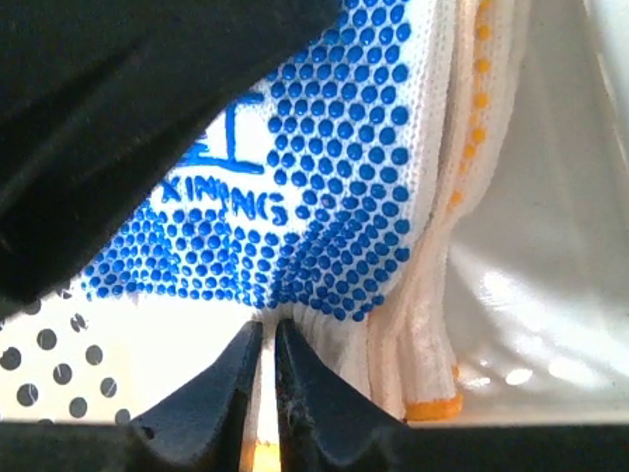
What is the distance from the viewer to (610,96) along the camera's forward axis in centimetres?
13.2

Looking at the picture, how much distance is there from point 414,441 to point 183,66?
72 mm

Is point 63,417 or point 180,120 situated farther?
point 63,417

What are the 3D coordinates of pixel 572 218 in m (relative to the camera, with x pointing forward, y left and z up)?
(0.144, -0.065, 0.004)

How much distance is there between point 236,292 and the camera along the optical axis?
5.29 inches

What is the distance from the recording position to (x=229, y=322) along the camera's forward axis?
14.1cm

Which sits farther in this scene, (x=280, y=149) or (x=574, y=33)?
(x=574, y=33)

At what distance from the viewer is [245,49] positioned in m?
0.093

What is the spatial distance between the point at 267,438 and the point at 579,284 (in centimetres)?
9.1

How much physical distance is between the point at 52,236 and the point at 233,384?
4.1cm

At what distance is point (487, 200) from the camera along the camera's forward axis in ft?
0.497

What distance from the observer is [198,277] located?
13.9 centimetres

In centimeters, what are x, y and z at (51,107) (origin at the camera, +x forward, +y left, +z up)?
(7.7, 3.8, 1.8)

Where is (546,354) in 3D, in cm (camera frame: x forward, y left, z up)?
(15.8, -6.5, -3.4)

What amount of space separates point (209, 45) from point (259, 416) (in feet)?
0.290

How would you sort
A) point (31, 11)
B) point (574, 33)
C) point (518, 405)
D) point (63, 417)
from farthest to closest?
point (63, 417)
point (518, 405)
point (574, 33)
point (31, 11)

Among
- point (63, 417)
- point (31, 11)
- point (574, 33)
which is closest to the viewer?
point (31, 11)

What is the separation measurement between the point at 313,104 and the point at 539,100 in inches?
2.56

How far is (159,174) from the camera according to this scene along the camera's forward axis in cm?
9.8

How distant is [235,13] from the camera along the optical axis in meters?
0.084

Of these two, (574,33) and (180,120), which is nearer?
(180,120)

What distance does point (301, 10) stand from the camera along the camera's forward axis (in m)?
0.092

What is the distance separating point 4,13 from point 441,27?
6.6 centimetres
